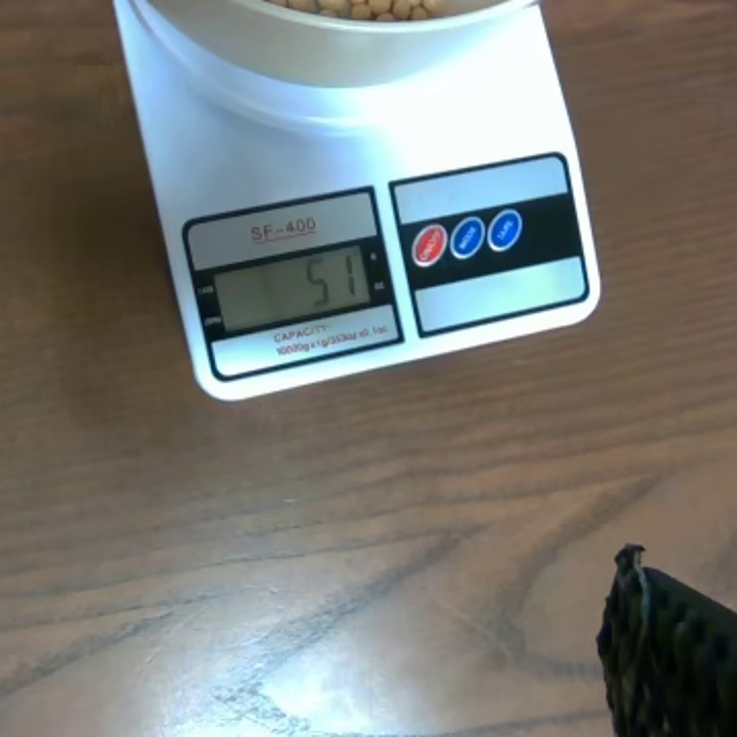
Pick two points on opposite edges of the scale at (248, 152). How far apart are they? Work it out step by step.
True size ≈ 15.0 cm
Edge pixels: (157, 204), (568, 115)
Size in pixels = √((568 − 157)² + (204 − 115)²) = 421 px
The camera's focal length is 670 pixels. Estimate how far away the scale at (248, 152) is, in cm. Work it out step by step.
Depth = focal length × true size / size in pixels = 670 × 15.0 / 421 = 23.9 cm
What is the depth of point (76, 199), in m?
0.24
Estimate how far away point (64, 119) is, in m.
0.24
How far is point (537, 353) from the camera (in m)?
0.25
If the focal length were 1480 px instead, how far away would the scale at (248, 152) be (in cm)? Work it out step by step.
Depth = focal length × true size / size in pixels = 1480 × 15.0 / 421 = 52.7 cm
